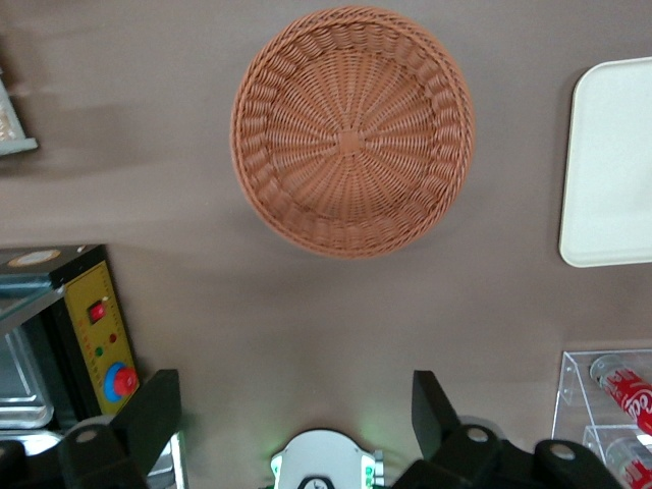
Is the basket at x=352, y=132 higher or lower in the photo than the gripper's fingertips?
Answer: higher
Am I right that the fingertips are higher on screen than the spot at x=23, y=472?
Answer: yes
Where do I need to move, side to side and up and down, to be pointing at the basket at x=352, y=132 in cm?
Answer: 4.6 right, 14.3 up
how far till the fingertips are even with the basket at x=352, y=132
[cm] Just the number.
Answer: 37.5
